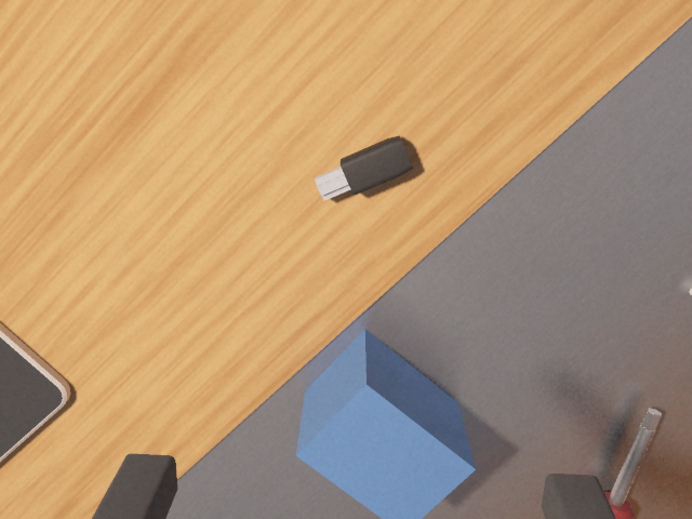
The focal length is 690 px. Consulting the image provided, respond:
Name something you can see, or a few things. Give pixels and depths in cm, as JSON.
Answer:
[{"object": "screwdriver", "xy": [633, 466], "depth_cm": 38.8}, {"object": "block", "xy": [384, 431], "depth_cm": 33.1}, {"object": "plug", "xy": [366, 169], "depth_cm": 33.5}]

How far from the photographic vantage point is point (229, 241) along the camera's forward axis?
363 mm

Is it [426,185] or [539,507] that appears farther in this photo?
[539,507]

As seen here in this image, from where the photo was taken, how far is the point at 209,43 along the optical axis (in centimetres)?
33.1

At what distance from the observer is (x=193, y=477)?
0.41m

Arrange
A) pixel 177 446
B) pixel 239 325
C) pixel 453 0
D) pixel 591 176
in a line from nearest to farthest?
1. pixel 453 0
2. pixel 591 176
3. pixel 239 325
4. pixel 177 446

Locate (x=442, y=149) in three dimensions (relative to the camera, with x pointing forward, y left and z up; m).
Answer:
(0.346, -0.049, 0.055)

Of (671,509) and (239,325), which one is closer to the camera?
(239,325)

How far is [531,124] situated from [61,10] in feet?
0.77

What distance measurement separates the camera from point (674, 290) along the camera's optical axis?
371 mm

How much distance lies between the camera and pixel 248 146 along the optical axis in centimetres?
34.7

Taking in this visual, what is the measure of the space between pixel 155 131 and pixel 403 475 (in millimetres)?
211

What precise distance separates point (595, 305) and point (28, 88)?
1.029 feet

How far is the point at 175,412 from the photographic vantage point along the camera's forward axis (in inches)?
15.66

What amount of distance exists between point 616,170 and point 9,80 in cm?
30.6

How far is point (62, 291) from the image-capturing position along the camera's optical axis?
0.37 meters

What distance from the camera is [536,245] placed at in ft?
1.19

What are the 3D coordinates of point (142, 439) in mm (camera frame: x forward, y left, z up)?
(404, 120, -106)
